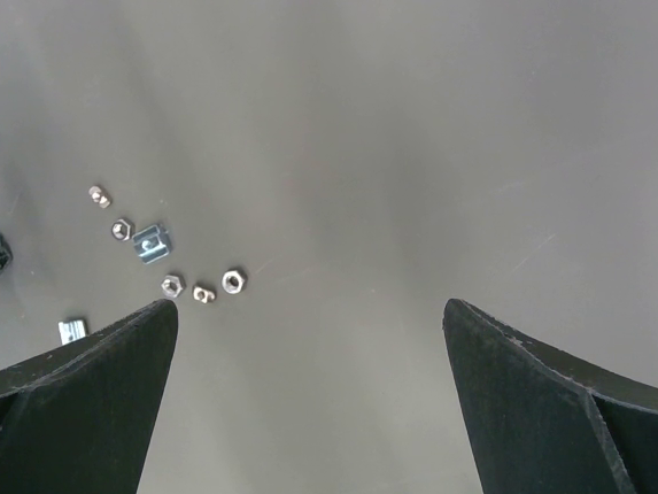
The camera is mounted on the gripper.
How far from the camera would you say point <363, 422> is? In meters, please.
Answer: 0.266
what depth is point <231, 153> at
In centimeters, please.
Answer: 26.0
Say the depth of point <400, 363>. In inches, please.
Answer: 10.1
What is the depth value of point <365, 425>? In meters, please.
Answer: 0.266
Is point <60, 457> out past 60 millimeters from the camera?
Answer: yes
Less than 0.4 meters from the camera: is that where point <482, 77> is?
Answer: yes
